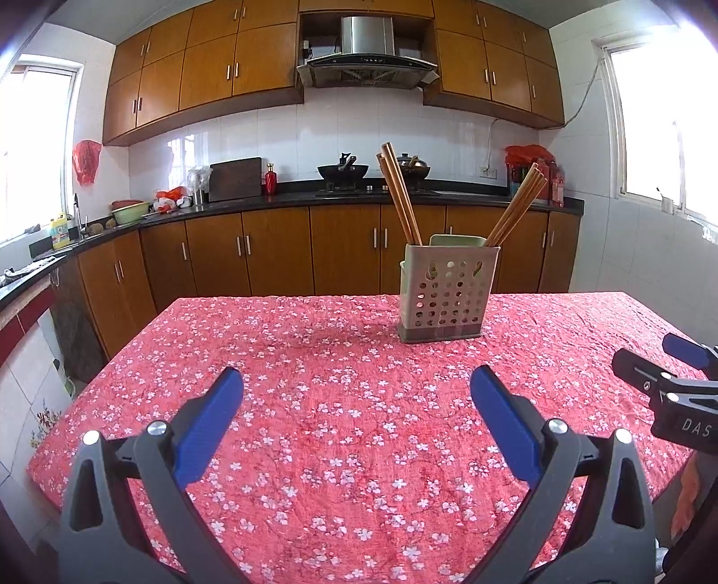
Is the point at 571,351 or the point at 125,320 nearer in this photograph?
the point at 571,351

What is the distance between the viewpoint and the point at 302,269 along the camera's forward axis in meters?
1.544

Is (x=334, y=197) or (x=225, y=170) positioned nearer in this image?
(x=334, y=197)

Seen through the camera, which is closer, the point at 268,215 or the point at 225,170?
the point at 268,215

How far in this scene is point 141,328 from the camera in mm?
1371

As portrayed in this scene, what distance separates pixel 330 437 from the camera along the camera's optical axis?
0.784 feet

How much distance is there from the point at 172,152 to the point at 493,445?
256.2cm

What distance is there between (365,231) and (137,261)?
1.472 m

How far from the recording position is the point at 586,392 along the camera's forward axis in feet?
0.825

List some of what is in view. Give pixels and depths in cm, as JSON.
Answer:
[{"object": "dark counter", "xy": [313, 197], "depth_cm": 144.6}, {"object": "red floral tablecloth", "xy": [340, 404], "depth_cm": 28.1}, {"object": "wok", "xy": [343, 169], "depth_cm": 148.2}, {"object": "beige perforated utensil holder", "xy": [447, 296], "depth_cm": 36.8}]

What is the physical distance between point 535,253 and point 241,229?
1.886 meters

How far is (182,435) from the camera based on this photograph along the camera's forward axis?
0.205 ft

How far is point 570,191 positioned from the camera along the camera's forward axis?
1.592 meters

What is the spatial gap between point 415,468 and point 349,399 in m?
0.112

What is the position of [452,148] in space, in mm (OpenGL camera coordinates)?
(734, 1126, -1853)

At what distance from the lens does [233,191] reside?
1780 mm

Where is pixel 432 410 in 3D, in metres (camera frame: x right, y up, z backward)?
(0.079, -0.125, -0.268)

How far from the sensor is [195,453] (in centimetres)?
6.4
